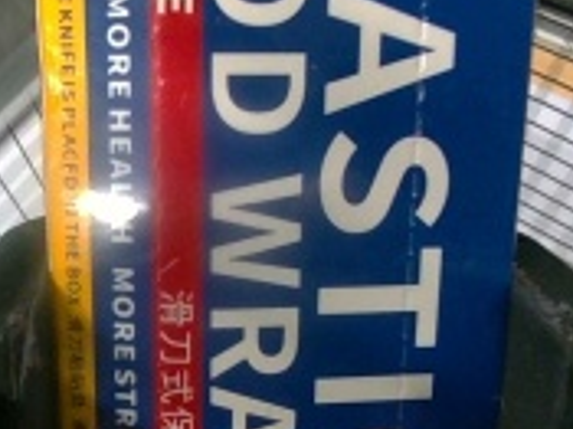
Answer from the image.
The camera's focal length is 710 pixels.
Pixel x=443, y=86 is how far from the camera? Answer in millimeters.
91 mm.
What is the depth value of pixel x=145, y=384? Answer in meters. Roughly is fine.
0.09 m.
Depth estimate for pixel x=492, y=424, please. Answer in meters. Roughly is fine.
0.10 m.
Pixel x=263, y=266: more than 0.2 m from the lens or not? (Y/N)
N.
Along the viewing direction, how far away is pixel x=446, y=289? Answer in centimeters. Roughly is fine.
9 cm.
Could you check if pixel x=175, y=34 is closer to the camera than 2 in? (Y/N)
N.
